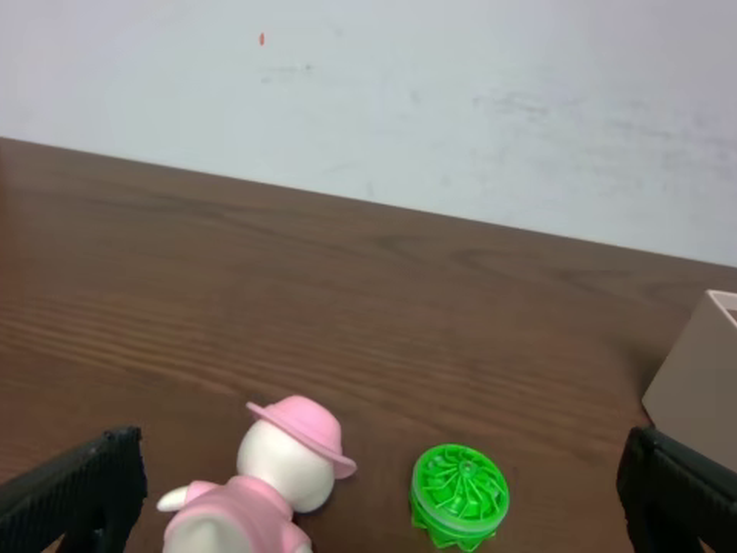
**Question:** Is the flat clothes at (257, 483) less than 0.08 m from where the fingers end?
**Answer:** I can't see the flat clothes here.

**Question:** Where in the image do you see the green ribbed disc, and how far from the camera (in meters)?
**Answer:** (459, 495), 0.252 m

